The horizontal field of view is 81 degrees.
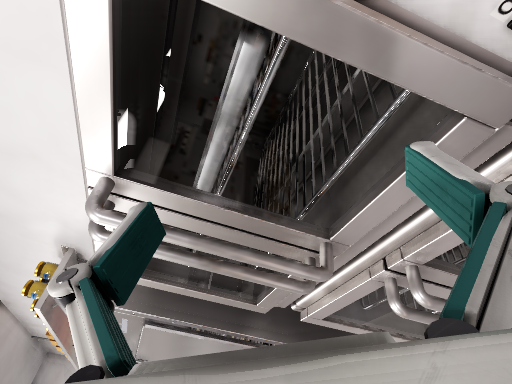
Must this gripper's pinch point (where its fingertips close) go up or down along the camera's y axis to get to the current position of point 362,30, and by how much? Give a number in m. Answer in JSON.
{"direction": "up", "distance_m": 0.085}

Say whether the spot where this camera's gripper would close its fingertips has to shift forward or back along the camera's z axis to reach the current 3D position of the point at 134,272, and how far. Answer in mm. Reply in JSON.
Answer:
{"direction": "back", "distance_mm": 23}

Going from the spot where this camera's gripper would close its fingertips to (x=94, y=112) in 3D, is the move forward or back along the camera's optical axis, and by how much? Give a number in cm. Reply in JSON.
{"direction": "forward", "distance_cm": 4.1}

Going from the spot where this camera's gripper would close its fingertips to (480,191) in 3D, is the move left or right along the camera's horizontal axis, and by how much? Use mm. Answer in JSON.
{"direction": "right", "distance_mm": 69}

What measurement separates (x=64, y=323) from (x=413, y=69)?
6.852ft

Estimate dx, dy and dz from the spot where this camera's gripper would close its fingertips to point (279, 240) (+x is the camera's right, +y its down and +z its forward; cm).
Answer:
(1.5, 5.2, 15.2)

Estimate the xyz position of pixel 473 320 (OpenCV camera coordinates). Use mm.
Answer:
(49, 29, 67)

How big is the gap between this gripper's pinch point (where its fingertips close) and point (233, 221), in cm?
13.5

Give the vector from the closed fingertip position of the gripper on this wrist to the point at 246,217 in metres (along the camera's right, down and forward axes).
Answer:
(-0.020, 0.025, 0.120)

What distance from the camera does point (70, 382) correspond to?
62 mm

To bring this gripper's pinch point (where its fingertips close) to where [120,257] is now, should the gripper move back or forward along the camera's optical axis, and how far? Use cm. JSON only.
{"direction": "back", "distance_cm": 3.1}

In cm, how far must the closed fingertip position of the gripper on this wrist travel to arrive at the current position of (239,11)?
9.8

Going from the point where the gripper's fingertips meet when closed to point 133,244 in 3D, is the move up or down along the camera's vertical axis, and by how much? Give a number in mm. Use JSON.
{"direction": "down", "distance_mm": 26}

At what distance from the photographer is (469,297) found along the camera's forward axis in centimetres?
7.0

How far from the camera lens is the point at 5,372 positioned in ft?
8.983

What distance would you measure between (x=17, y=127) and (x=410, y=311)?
3.605ft

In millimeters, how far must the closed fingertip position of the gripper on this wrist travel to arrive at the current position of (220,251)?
114

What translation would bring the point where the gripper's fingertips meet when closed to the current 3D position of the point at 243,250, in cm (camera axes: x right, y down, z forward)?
(-2.2, 5.3, 9.8)

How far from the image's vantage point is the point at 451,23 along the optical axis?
0.164 meters

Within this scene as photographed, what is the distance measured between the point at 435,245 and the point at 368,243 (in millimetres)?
62
